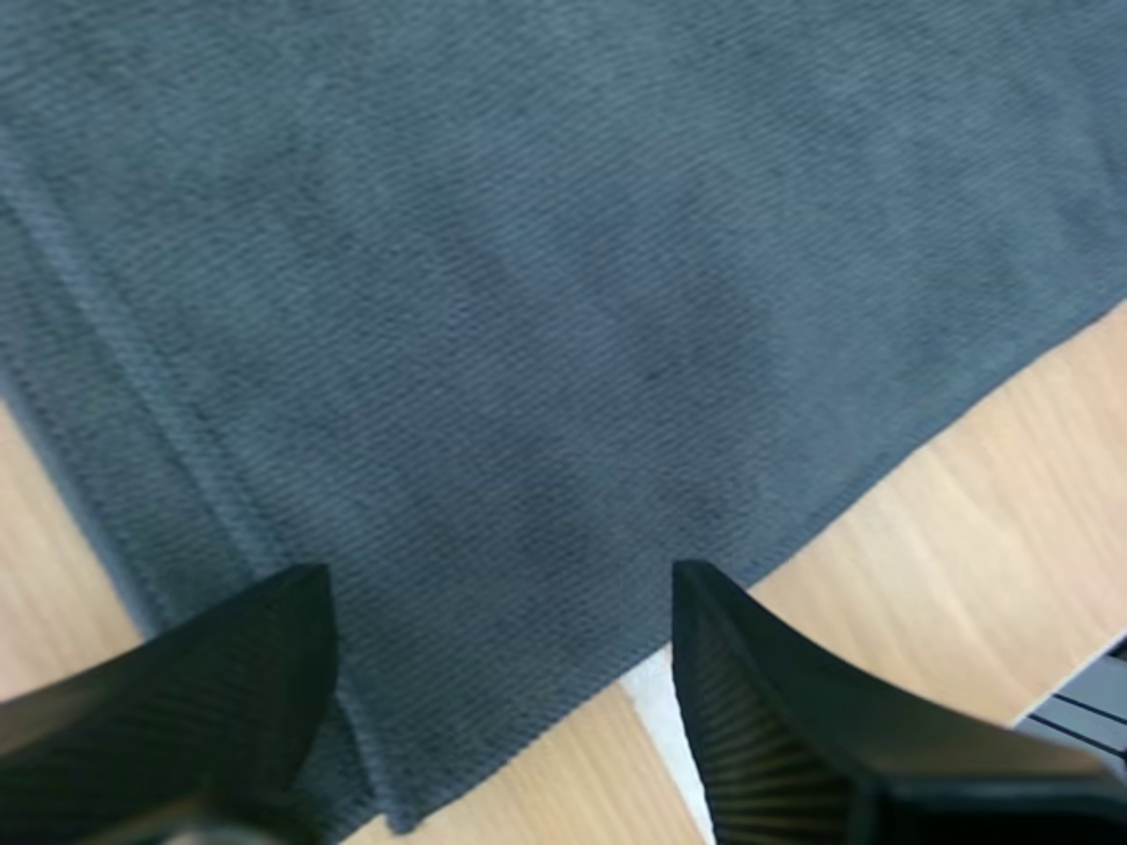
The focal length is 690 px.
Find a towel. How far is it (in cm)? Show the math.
Pixel: (564, 264)
Edges: (23, 416), (957, 416)
Span in the image = 957 − 23 = 934 px
True span ≈ 19.6 cm
Depth = focal length × true span ÷ span in the image = 690 × 19.6 ÷ 934 = 14.5 cm
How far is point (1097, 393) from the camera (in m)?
0.185
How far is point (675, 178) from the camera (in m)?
0.147
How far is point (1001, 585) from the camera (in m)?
0.176
